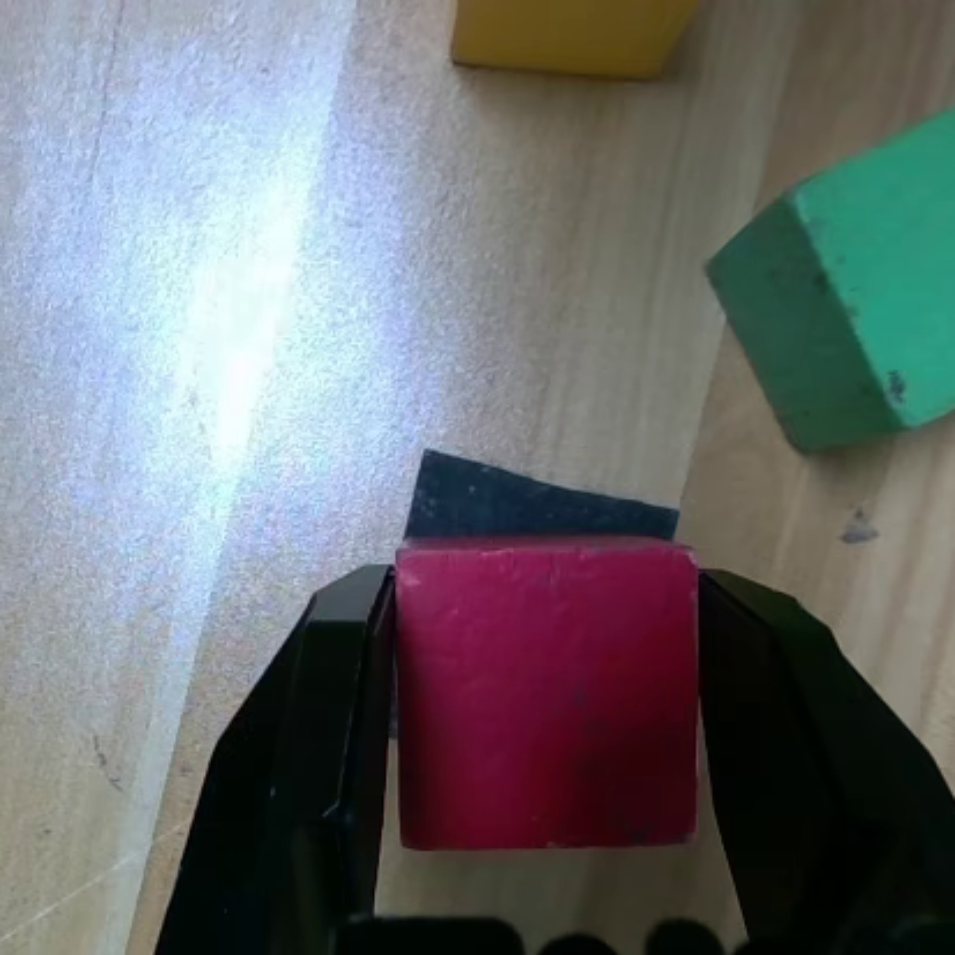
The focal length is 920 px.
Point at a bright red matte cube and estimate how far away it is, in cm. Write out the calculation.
Position in the image: (546, 692)
Endpoints: (546, 539), (546, 847)
Span in pixels = 847 - 539 = 308 px
Physical span ≈ 4.3 cm
Distance from the camera = focal length · physical span / span in pixels = 920 · 4.3 / 308 = 12.8 cm
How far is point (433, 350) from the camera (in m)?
0.173
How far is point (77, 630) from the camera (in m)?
0.170
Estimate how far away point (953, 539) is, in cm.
17.5
